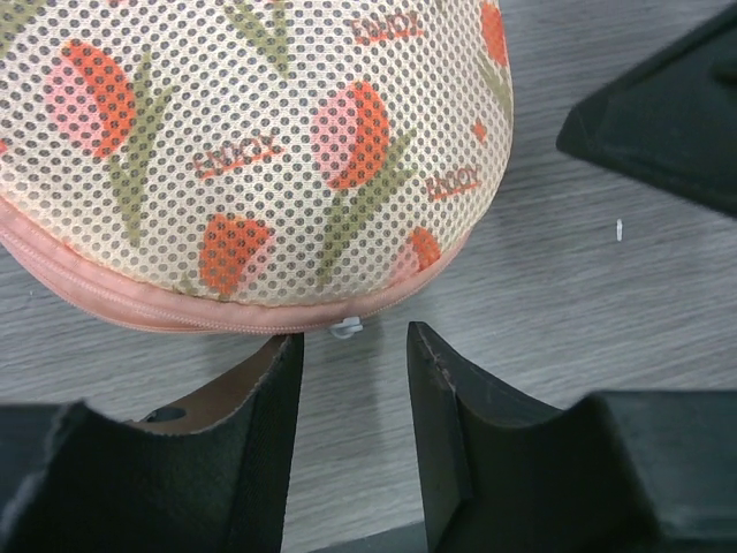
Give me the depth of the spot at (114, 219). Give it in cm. 11.6 centimeters.
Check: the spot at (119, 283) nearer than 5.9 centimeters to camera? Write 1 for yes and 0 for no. 0
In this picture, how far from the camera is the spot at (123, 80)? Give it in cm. It's roughly 11.5 centimeters from the lens.
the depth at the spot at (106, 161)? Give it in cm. Roughly 11.5 centimeters.
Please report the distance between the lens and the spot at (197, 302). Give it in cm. Approximately 12.1 centimeters.
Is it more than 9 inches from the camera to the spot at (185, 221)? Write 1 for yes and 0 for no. 0
